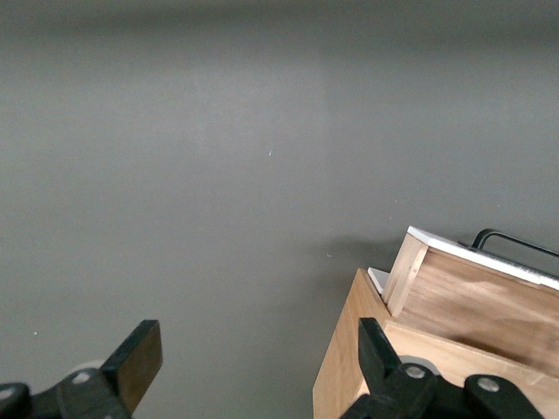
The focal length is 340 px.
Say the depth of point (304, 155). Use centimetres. 57.0 cm
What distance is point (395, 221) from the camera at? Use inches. 22.8 in
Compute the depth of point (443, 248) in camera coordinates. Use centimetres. 39.5 cm
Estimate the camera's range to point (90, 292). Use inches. 24.8 in
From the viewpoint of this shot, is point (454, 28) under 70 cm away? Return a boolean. true
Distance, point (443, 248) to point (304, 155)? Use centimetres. 26.9 cm
